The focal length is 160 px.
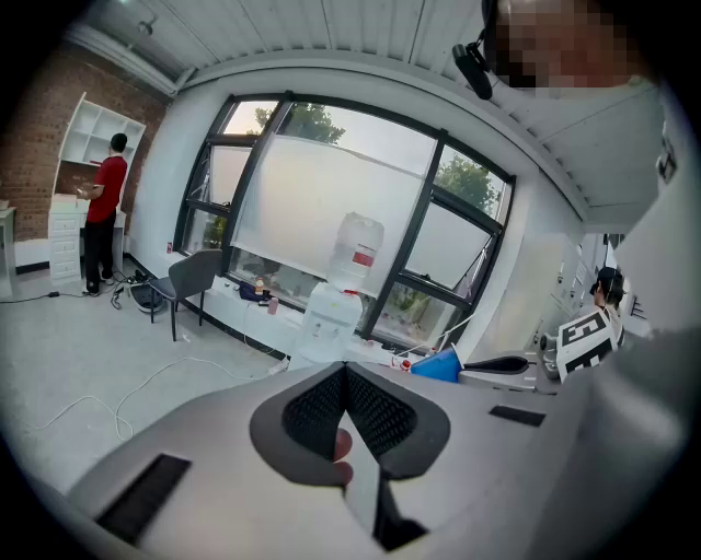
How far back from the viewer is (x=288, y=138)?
1339 mm

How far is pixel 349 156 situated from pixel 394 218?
2.405 feet

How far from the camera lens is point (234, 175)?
4.799ft

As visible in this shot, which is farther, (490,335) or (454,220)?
(454,220)

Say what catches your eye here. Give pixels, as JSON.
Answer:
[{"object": "chair", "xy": [187, 278]}]

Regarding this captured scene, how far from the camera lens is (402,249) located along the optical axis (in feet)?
4.527

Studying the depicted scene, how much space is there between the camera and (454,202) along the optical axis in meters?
1.301

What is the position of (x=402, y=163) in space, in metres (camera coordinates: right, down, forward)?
(0.508, -1.114, 1.343)

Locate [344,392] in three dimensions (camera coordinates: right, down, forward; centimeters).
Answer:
(-0.3, 7.9, 10.3)

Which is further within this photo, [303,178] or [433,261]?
[433,261]

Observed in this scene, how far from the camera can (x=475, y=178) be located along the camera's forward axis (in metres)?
1.313

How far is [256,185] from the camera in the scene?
144.2 cm

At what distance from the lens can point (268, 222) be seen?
59.33 inches

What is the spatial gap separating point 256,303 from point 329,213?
1.059 m

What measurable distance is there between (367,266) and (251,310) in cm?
106.0

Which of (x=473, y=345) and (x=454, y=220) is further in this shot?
(x=454, y=220)

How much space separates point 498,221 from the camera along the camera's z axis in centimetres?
135.9

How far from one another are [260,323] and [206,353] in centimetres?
52.2
